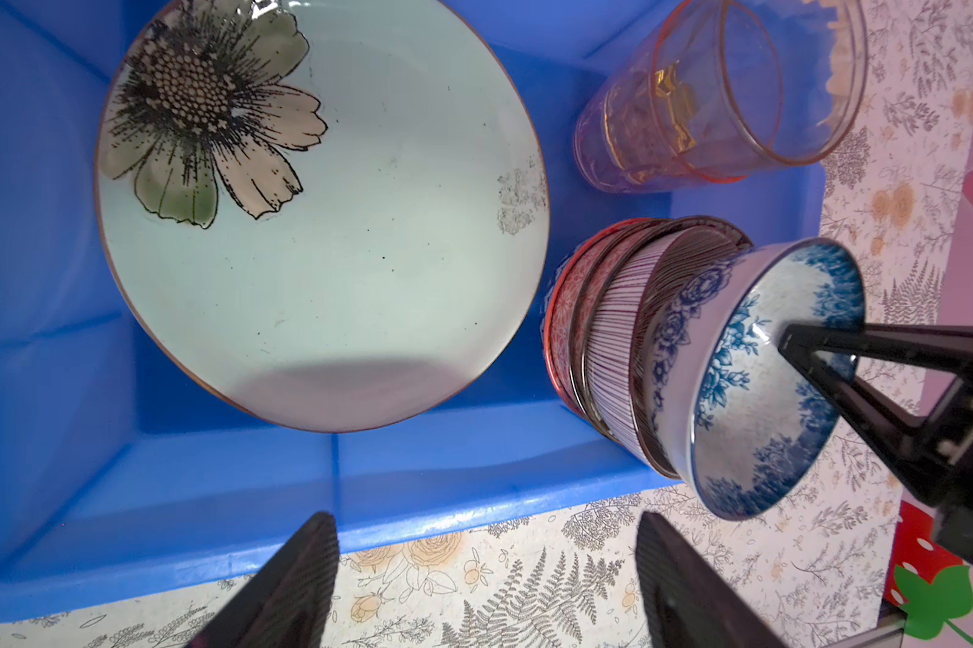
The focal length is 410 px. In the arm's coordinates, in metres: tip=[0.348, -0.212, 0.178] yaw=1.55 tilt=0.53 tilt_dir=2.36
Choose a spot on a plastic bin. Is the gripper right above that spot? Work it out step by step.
Plastic bin: pixel (108, 487)
Going straight down, the gripper lands at: (391, 386)
Error right in the picture: about -0.116 m
Error up in the picture: about -0.024 m
Picture right, in the arm's axes = (cos(yaw), sin(yaw)) = (cos(1.55), sin(1.55)) = (0.021, 1.000)
Picture up, in the arm's axes = (-sin(yaw), cos(yaw)) = (-1.000, 0.021)
Move = error right * picture right + error up * picture up = -0.116 * (0.021, 1.000) + (-0.024) * (-1.000, 0.021) = (0.022, -0.117) m
Goal = tip + move = (0.348, -0.212) + (0.022, -0.117) = (0.370, -0.329) m
Distance to move = sqrt(0.022^2 + (-0.117)^2) = 0.119 m
Lined up (within 0.02 m)? 0.119 >= 0.02, so no
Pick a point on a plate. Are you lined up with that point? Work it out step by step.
Plate: pixel (322, 192)
Going straight down, the gripper lands at: (391, 386)
Error right in the picture: about -0.030 m
Error up in the picture: about 0.092 m
Picture right, in the arm's axes = (cos(yaw), sin(yaw)) = (cos(1.55), sin(1.55)) = (0.021, 1.000)
Picture up, in the arm's axes = (-sin(yaw), cos(yaw)) = (-1.000, 0.021)
Move = error right * picture right + error up * picture up = -0.030 * (0.021, 1.000) + 0.092 * (-1.000, 0.021) = (-0.093, -0.028) m
Goal = tip + move = (0.348, -0.212) + (-0.093, -0.028) = (0.255, -0.240) m
Distance to move = sqrt((-0.093)^2 + (-0.028)^2) = 0.097 m
Lined up (within 0.02 m)? 0.097 >= 0.02, so no
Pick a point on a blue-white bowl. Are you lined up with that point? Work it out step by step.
Blue-white bowl: pixel (742, 422)
Going straight down, the gripper lands at: (391, 386)
Error right in the picture: about 0.164 m
Error up in the picture: about -0.017 m
Picture right, in the arm's axes = (cos(yaw), sin(yaw)) = (cos(1.55), sin(1.55)) = (0.021, 1.000)
Picture up, in the arm's axes = (-sin(yaw), cos(yaw)) = (-1.000, 0.021)
Move = error right * picture right + error up * picture up = 0.164 * (0.021, 1.000) + (-0.017) * (-1.000, 0.021) = (0.020, 0.164) m
Goal = tip + move = (0.348, -0.212) + (0.020, 0.164) = (0.368, -0.048) m
Distance to move = sqrt(0.020^2 + 0.164^2) = 0.165 m
Lined up (within 0.02 m)? 0.165 >= 0.02, so no
